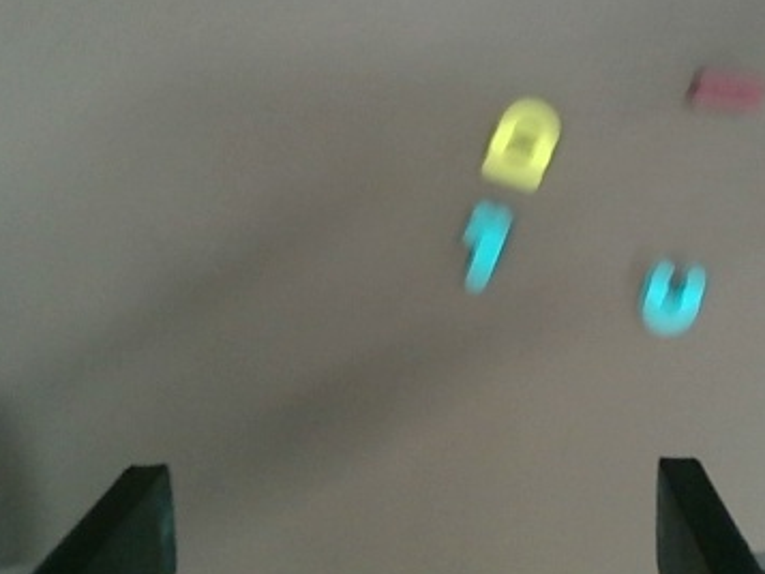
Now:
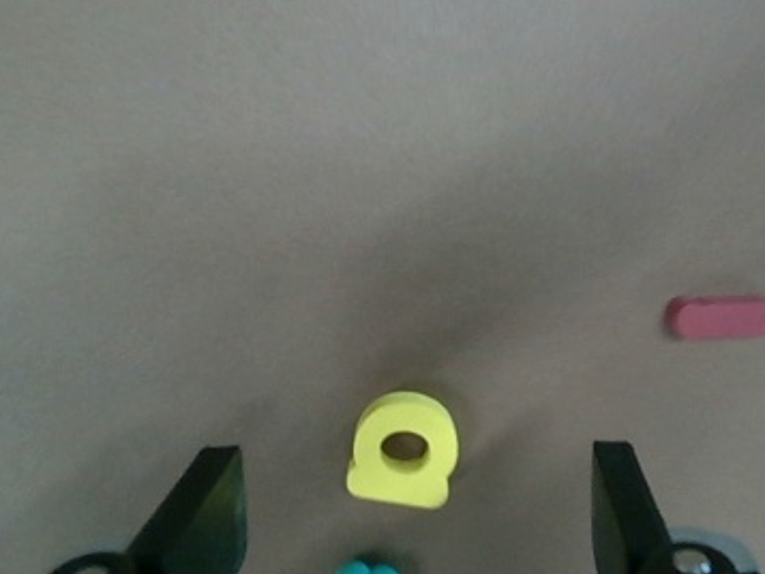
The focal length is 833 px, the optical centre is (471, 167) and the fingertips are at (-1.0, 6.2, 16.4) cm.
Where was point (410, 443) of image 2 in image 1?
[524, 138]
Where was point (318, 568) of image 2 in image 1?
[454, 219]
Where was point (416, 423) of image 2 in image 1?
[530, 130]
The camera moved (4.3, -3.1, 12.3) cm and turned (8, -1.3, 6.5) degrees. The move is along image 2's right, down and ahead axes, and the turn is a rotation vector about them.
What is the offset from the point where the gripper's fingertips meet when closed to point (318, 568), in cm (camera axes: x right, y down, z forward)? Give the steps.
Match in image 1: (454, 219)
Lens distortion: small
Without the rotation = (454, 219) rotated by (-8, 1.3, -6.5) degrees = (486, 338)
Disparity in y = 338 - 568 = -230 px
Pixels from centre = 338 - 167 = 171 px
Depth = (focal length × move down - pixels from centre × move ahead) / disparity = (833 × (-3.1) - 171 × 12.3) / (-230) = (-2582.3 - 2103.3) / (-230) = -4685.6 / (-230) = 20.4 cm
Right of the camera = (x - centre x) × depth / focal length = (318 - 471) × 20.4 / 833 = -3.7 cm
Down from the camera = (y - centre y) × depth / focal length = (568 - 167) × 20.4 / 833 = 9.8 cm
From the fingertips = (right, down, depth) - fingertips = (-3.7, 9.8, 20.4) - (-1.0, 6.2, 16.4) = (-2.7, 3.6, 4.0) cm
If I closed now, would that point be between the fingertips? no
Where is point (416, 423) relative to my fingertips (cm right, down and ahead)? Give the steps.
Match in image 1: (530, 130)
Lens distortion: small
Without the rotation = (530, 130) rotated by (-8, 1.3, -6.5) degrees = (551, 239)
Disparity in y = 239 - 423 = -184 px
Pixels from centre = 239 - 167 = 72 px
Depth = (focal length × move down - pixels from centre × move ahead) / disparity = (833 × (-3.1) - 72 × 12.3) / (-184) = (-2582.3 - 885.6) / (-184) = -3467.9 / (-184) = 18.8 cm
Right of the camera = (x - centre x) × depth / focal length = (416 - 471) × 18.8 / 833 = -1.2 cm
Down from the camera = (y - centre y) × depth / focal length = (423 - 167) × 18.8 / 833 = 5.8 cm
From the fingertips = (right, down, depth) - fingertips = (-1.2, 5.8, 18.8) - (-1.0, 6.2, 16.4) = (-0.2, -0.4, 2.4) cm
If I closed now, would that point be between the fingertips? no
